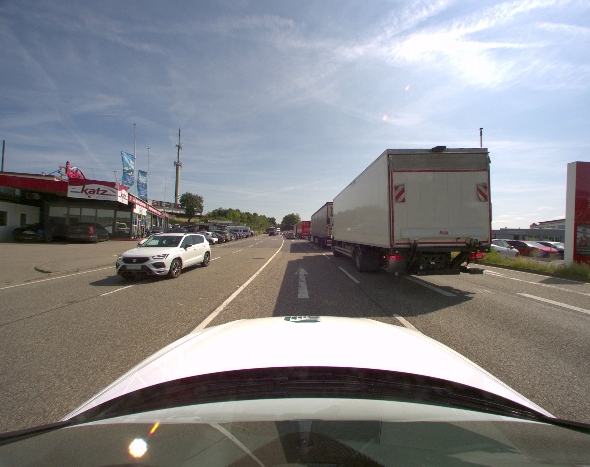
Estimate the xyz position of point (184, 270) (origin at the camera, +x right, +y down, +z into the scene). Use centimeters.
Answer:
(-438, 144, 844)

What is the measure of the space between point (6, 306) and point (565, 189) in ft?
58.1

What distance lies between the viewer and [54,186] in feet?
54.5

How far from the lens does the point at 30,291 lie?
6.21 metres

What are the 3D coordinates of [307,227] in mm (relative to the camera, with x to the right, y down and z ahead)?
(1730, -905, 48183)

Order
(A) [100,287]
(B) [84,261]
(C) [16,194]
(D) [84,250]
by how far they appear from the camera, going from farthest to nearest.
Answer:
1. (C) [16,194]
2. (D) [84,250]
3. (B) [84,261]
4. (A) [100,287]

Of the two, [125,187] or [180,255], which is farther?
[125,187]

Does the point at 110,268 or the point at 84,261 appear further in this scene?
the point at 84,261

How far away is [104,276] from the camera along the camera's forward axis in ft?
26.7

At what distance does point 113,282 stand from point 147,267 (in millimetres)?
1011

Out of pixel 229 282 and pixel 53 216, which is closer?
pixel 229 282

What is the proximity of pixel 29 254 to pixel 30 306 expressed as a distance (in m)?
11.0

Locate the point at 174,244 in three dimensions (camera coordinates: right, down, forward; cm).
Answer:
(-573, 57, 1010)

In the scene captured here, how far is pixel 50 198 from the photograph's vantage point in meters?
20.3

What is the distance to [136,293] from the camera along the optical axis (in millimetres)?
5828

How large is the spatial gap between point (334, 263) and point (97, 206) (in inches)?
974

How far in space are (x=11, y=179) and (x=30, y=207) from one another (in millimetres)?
4305

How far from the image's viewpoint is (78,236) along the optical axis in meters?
17.8

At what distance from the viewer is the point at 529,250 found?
65.0 feet

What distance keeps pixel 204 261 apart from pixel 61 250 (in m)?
11.4

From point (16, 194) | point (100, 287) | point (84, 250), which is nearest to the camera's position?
point (100, 287)

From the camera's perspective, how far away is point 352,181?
9006mm

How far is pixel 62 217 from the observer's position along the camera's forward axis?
77.4ft
